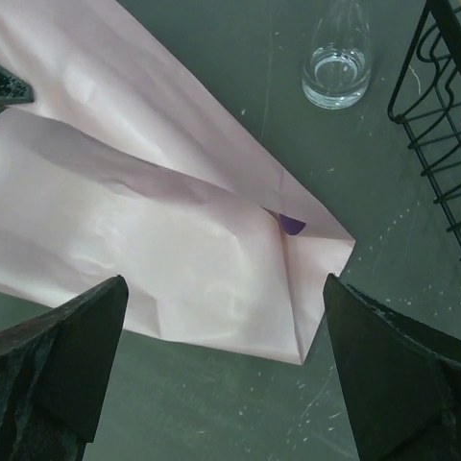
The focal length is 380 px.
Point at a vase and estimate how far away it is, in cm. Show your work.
Location: (337, 70)
Opposite edges: (308, 54), (372, 54)
Apparent size = 372 − 308 = 64 px
Real size ≈ 6.1 cm
Depth = focal length × real size / apparent size = 380 × 6.1 / 64 = 36.2 cm
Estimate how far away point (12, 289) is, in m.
0.333
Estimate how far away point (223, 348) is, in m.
0.322
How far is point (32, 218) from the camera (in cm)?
35.3
